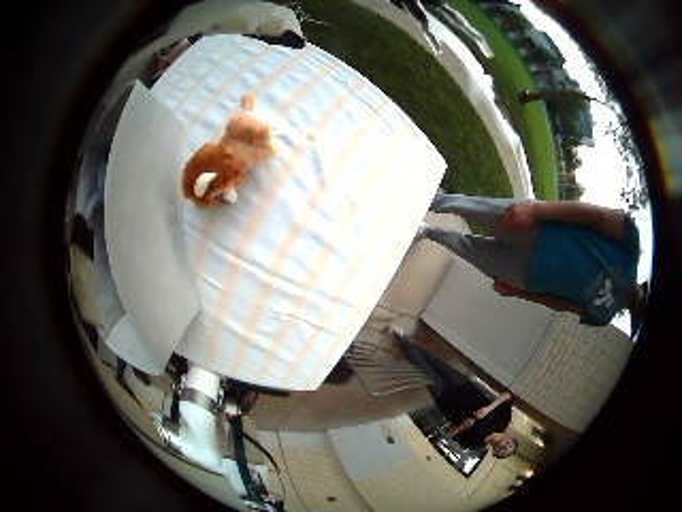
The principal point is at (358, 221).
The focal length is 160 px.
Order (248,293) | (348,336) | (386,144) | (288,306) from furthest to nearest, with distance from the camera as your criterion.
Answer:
(348,336) → (386,144) → (288,306) → (248,293)

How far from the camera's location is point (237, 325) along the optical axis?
0.741 feet

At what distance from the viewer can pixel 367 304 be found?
1.085 feet

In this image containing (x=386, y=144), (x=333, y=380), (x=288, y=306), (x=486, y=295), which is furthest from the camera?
(x=486, y=295)

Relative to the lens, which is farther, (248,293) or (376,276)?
(376,276)

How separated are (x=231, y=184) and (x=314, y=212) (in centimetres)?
13.1

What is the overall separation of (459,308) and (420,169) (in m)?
1.540

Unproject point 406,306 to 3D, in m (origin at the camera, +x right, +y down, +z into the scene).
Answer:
(0.482, 0.696, 1.444)

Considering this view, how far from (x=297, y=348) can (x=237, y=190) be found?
32.2cm

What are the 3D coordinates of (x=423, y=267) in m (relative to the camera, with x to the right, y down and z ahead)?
(0.628, 0.314, 1.429)

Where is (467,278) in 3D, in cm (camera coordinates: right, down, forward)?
(111.4, 43.8, 136.7)

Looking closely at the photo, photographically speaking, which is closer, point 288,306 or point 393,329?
point 288,306

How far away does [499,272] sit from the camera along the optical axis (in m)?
0.579

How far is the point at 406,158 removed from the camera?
1.008ft

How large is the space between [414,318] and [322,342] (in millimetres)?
1578

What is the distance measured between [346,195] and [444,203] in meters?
0.856

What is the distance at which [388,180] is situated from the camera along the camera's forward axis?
0.300m

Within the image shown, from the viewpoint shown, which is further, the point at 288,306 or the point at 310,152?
the point at 288,306

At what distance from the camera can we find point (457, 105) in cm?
123.8

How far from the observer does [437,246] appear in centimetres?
146.2

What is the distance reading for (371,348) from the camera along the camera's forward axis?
2.989 ft

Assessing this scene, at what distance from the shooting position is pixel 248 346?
0.780ft

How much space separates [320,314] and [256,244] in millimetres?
178
